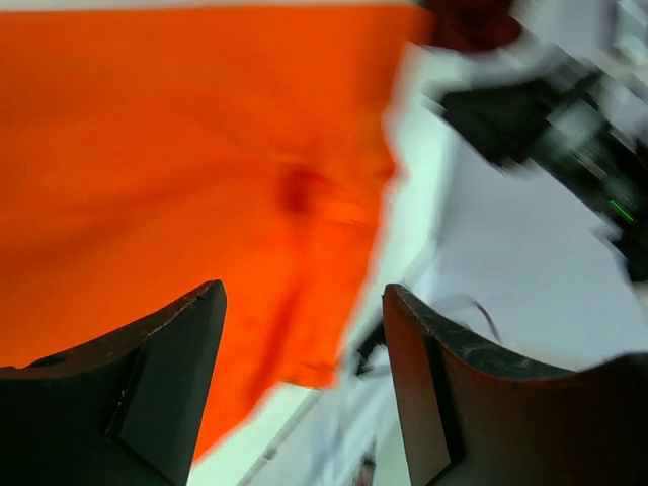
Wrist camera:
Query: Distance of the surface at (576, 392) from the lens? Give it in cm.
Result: 4.3 cm
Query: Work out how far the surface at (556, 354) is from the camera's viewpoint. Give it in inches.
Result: 33.5 in
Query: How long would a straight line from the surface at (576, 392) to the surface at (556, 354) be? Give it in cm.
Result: 96.9 cm
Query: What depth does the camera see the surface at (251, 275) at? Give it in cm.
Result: 31.7 cm
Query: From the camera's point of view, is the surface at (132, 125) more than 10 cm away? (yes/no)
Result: yes
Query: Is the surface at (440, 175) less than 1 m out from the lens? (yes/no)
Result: yes
